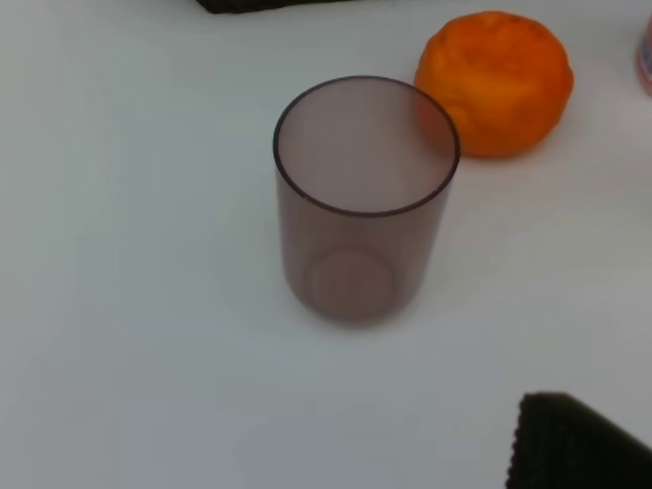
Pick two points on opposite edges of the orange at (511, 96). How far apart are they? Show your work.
True size ≈ 7.4 cm
Edge pixels: (456, 19), (542, 138)
Size in pixels = √((542 - 456)² + (138 - 19)²) = 147 px
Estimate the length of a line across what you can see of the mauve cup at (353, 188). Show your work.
True size ≈ 10.8 cm
Edge pixels: (316, 310), (387, 79)
Size in pixels = √((387 - 316)² + (310 - 79)²) = 242 px
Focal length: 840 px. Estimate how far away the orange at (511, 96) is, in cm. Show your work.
Depth = focal length × true size / size in pixels = 840 × 7.4 / 147 = 42.3 cm
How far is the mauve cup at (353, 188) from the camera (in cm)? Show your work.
Depth = focal length × true size / size in pixels = 840 × 10.8 / 242 = 37.5 cm
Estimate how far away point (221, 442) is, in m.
0.367
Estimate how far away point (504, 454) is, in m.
0.356
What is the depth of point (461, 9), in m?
0.508
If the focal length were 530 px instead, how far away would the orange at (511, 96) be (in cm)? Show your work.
Depth = focal length × true size / size in pixels = 530 × 7.4 / 147 = 26.7 cm
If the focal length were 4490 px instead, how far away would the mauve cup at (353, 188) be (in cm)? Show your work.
Depth = focal length × true size / size in pixels = 4490 × 10.8 / 242 = 200.4 cm
